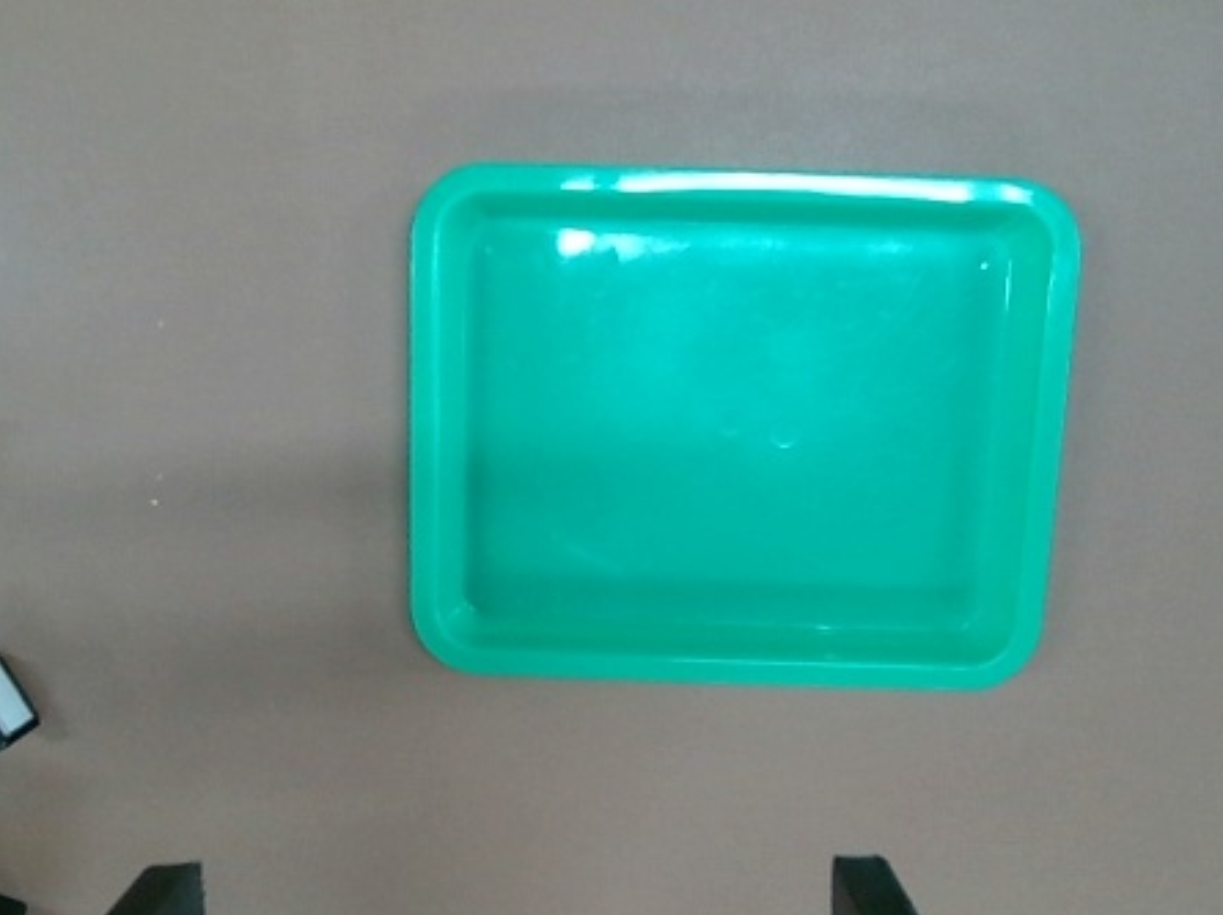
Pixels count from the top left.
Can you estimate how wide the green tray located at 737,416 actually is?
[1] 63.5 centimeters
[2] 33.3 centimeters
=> [2]
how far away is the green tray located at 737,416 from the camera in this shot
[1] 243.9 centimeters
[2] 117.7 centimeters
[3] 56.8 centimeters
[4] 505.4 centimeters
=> [3]
